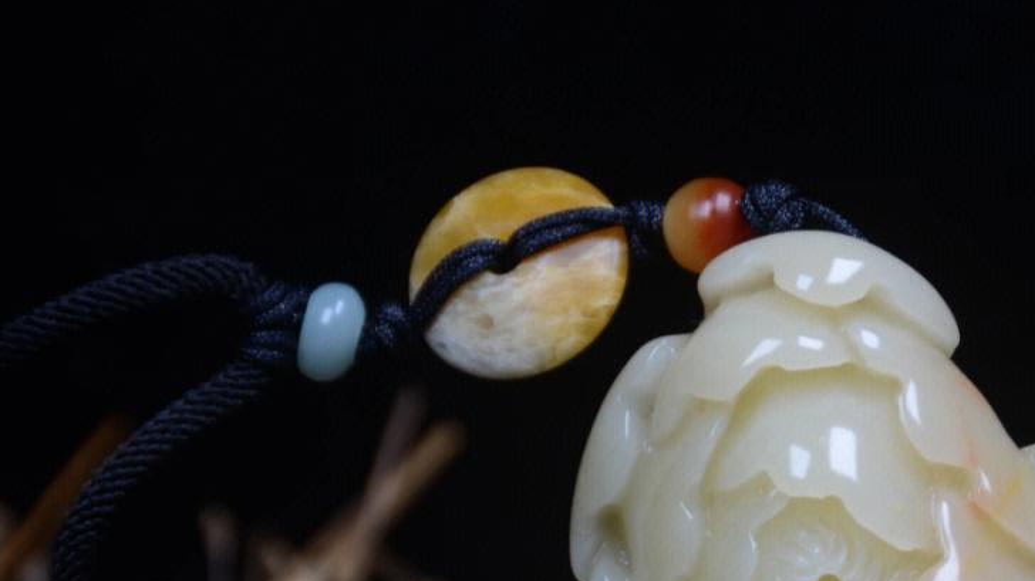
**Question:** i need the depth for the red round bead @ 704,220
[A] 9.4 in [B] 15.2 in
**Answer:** [A]

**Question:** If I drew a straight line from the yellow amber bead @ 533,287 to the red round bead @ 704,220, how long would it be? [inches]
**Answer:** 0.6 in

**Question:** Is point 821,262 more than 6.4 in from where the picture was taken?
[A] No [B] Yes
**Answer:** [B]

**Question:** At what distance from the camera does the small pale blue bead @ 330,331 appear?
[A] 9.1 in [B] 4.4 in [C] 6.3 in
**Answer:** [A]

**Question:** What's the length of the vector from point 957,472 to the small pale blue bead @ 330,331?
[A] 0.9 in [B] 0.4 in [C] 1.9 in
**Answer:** [C]

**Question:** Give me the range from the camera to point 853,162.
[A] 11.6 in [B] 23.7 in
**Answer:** [A]

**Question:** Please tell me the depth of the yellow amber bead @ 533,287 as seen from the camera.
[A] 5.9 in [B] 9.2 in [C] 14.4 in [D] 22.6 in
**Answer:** [B]

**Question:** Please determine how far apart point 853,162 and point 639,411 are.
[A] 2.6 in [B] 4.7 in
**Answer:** [A]

